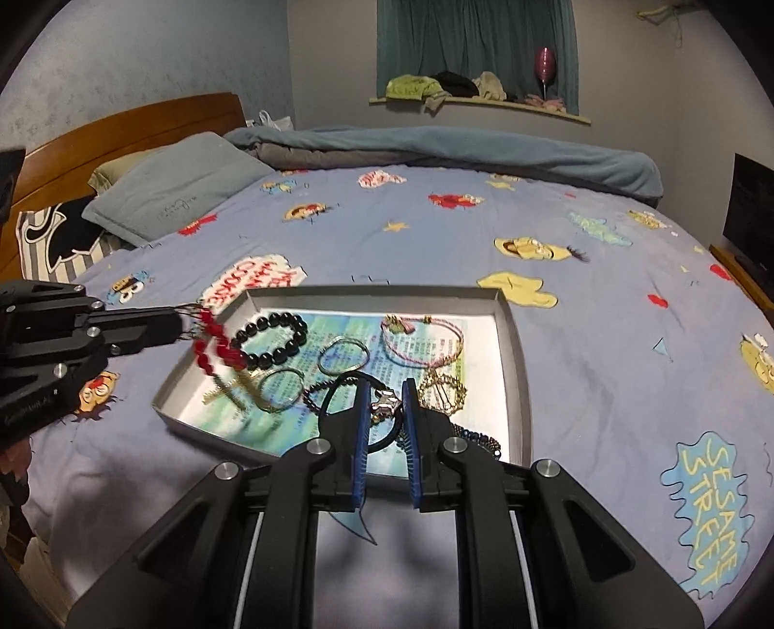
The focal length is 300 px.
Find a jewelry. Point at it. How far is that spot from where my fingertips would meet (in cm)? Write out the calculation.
Where the fingertips would meet: at (385, 399), depth ≈ 12.9 cm
Jewelry: at (388, 324), depth ≈ 30.0 cm
Ahead = object depth - fingertip depth = 30.0 - 12.9 = 17.1 cm
Right of the fingertips ≈ 0.4 cm
Down from the fingertips ≈ -2.9 cm
Straight-line distance = √(ahead² + right² + down²) = √(17.1² + 0.4² + (-2.9)²) = 17.3 cm
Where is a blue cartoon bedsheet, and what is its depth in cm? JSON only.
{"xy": [603, 370], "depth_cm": 21.6}
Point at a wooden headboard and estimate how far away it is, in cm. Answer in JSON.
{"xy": [186, 114], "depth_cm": 99.1}
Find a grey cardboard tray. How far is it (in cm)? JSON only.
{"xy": [412, 300], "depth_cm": 30.1}
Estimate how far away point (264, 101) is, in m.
1.57
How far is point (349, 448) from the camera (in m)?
0.08
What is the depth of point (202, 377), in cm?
25.8
